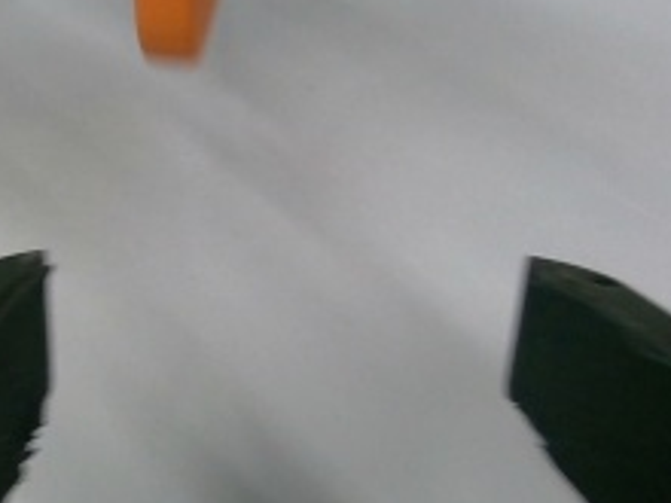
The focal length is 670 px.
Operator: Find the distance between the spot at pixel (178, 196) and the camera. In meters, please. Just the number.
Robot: 0.190
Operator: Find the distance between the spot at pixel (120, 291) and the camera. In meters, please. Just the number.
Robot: 0.170
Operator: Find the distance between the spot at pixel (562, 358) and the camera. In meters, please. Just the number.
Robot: 0.090
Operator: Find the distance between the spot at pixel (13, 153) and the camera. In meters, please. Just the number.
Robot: 0.193
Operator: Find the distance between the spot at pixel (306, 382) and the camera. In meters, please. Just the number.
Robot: 0.161
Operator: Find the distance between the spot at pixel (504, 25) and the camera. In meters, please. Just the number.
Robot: 0.246
